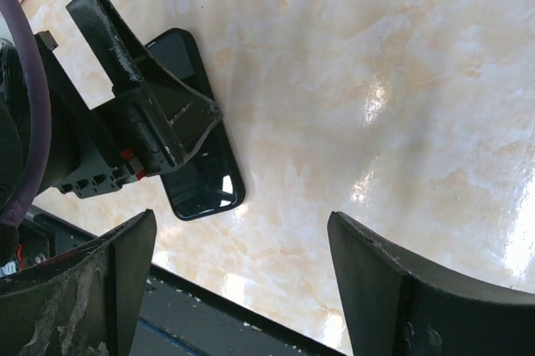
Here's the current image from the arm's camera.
The phone located at (207, 177) is positioned to the gripper's left.
Right now, the black base rail located at (231, 315) is 20 centimeters from the gripper tips.
The forward distance from the fingertips along the tool axis to the phone located at (207, 177) is 10 centimeters.
